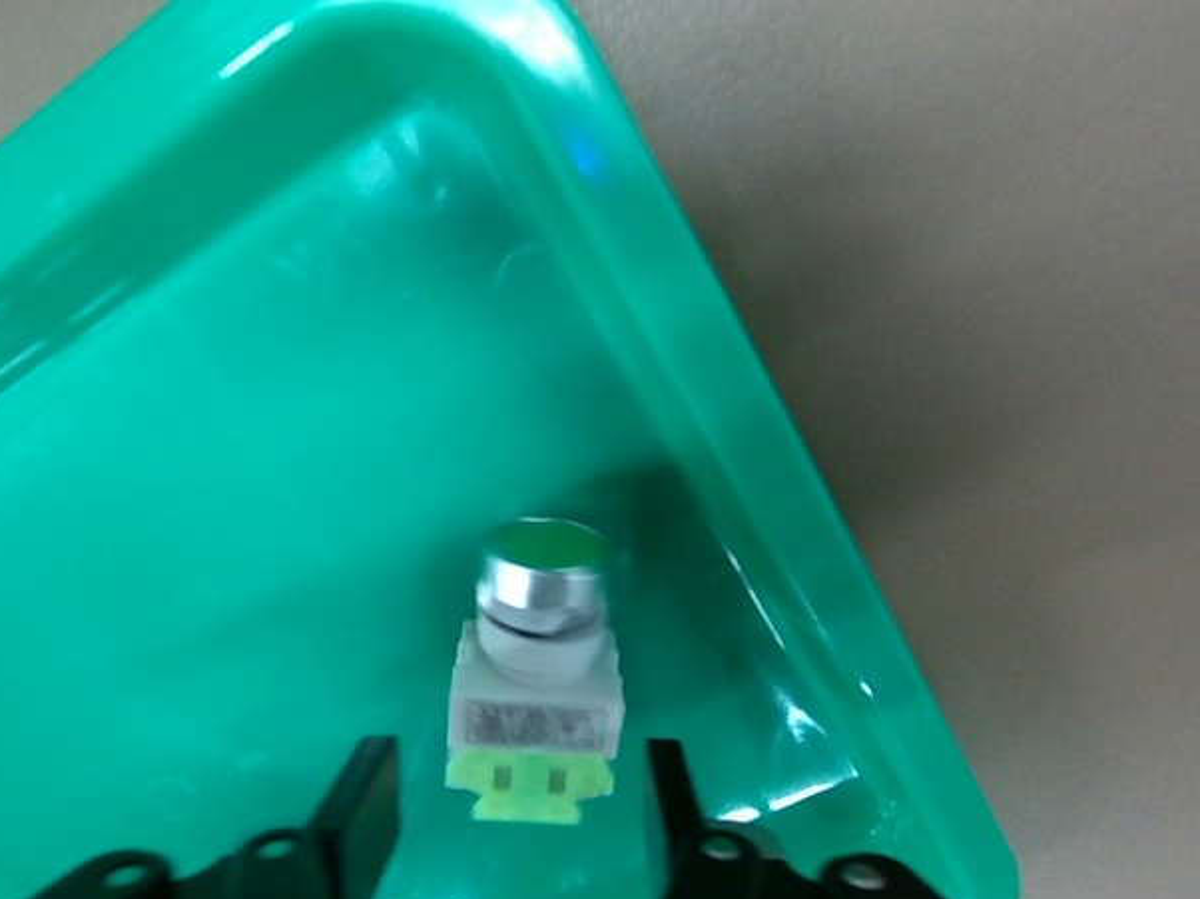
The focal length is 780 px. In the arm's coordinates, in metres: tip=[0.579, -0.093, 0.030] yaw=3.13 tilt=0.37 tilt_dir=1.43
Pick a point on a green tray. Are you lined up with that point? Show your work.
Green tray: pixel (329, 290)
Going straight down, the gripper lands at: (520, 772)
Offset right in the picture ~ -0.038 m
Offset up in the picture ~ 0.097 m
Picture right, in the arm's axes = (cos(yaw), sin(yaw)) = (cos(3.13), sin(3.13)) = (-1.000, 0.012)
Picture up, in the arm's axes = (-sin(yaw), cos(yaw)) = (-0.012, -1.000)
Move = offset right * picture right + offset up * picture up = -0.038 * (-1.000, 0.012) + 0.097 * (-0.012, -1.000) = (0.037, -0.097) m
New position = tip + move = (0.579, -0.093) + (0.037, -0.097) = (0.616, -0.190) m
Distance to move = sqrt(0.037**2 + (-0.097)**2) = 0.104 m
Lined up (within 0.02 m)? 0.104 >= 0.02, so no
